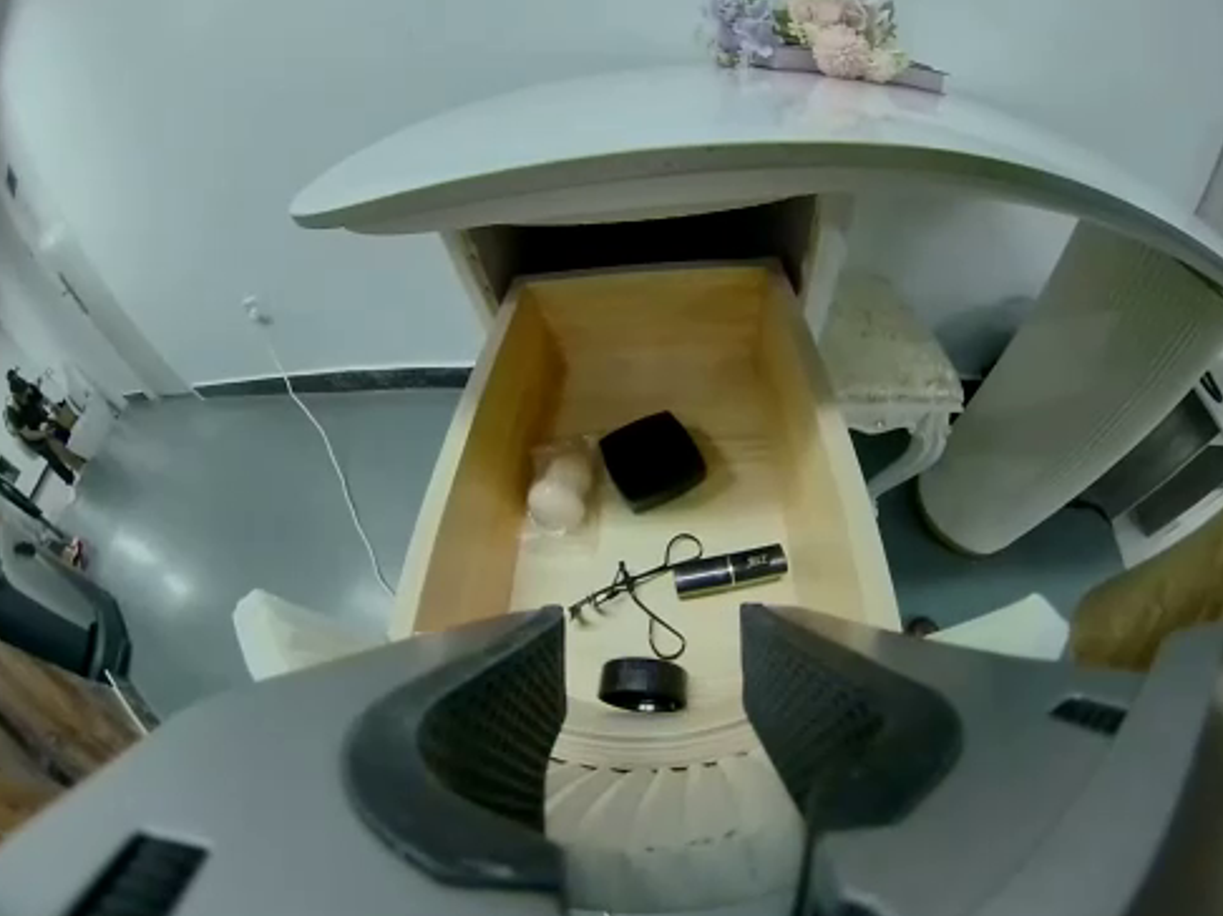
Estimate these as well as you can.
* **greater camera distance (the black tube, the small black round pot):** the black tube
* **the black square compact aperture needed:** 68 millimetres
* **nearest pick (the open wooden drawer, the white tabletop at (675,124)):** the white tabletop
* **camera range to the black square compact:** 283 millimetres
